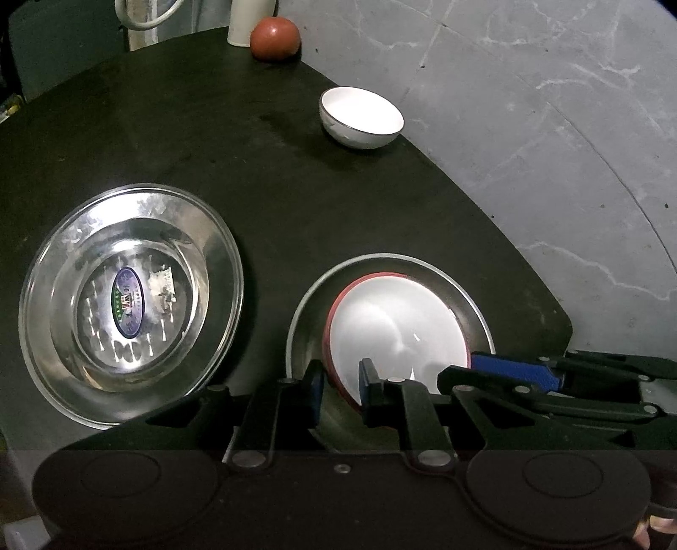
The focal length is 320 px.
Measured in 3D, the distance from the red-rimmed bowl at pixel <398, 325> to the surface at <144, 202> is 0.19 metres.
In this photo, of the red tomato at pixel <274, 38> and the surface at <383, 393>, the one closer to the camera is the surface at <383, 393>.
From the surface at <576, 373> to the shallow steel plate at pixel <465, 296> it is 0.09 metres.
The distance between the lens and the shallow steel plate at pixel <465, 296> is 0.20 metres.
The depth of the surface at <270, 168> is 0.26 metres.
In camera coordinates, the surface at <175, 365> has a depth of 0.16 metres.
From the viewpoint of this photo, the small white bowl at pixel <360, 117> is 0.30 metres away.
